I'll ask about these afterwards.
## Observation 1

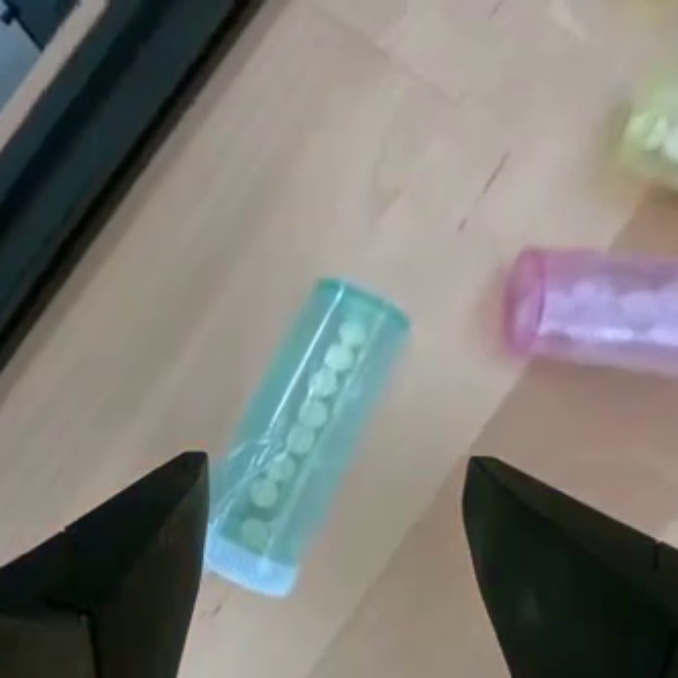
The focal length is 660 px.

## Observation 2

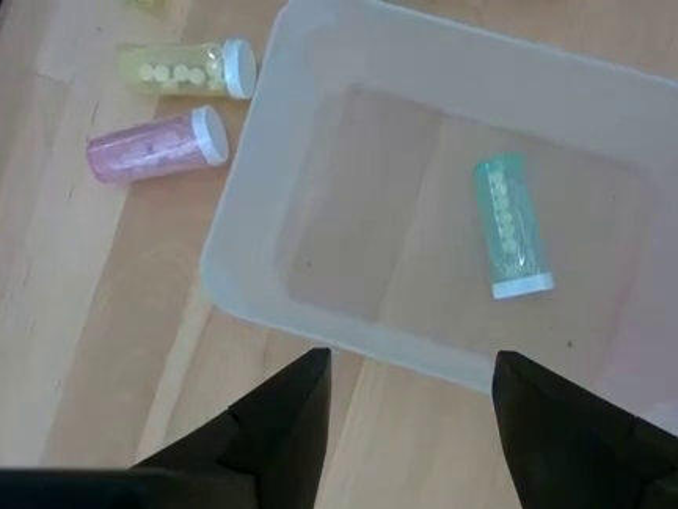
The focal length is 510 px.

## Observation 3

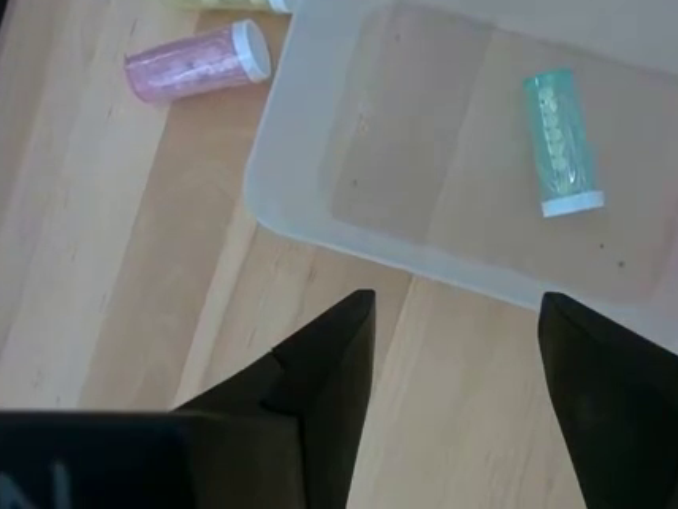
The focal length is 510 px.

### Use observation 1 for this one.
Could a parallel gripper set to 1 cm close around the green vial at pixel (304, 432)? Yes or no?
No.

